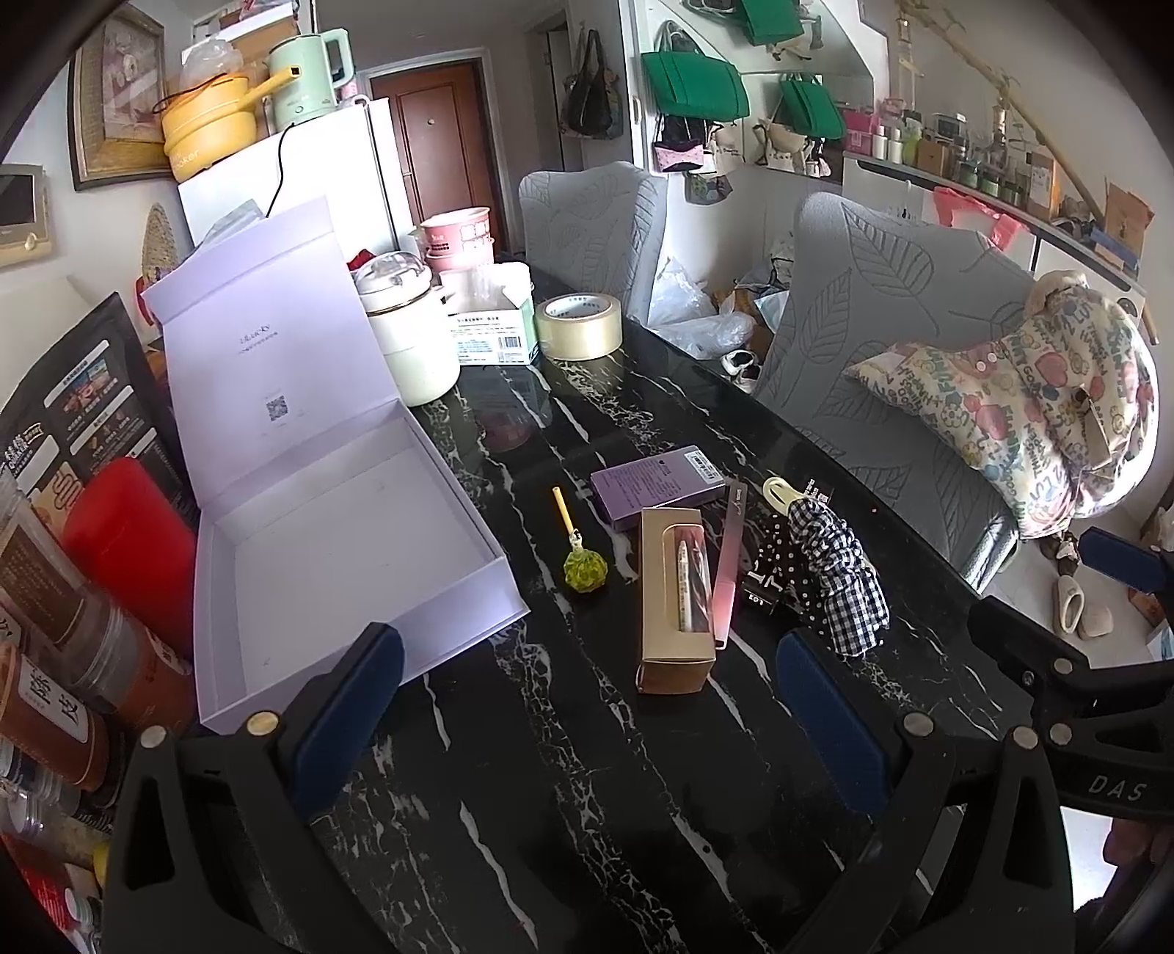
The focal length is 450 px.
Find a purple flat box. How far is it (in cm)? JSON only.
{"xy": [657, 485], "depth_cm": 32.5}
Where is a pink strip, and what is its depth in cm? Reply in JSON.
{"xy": [728, 566], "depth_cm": 27.4}
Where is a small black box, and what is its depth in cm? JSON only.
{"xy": [764, 580], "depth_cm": 25.5}
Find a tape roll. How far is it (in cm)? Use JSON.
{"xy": [578, 327], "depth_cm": 47.7}
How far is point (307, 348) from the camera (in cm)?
34.6
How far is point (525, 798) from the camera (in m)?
0.195
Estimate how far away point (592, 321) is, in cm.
47.5
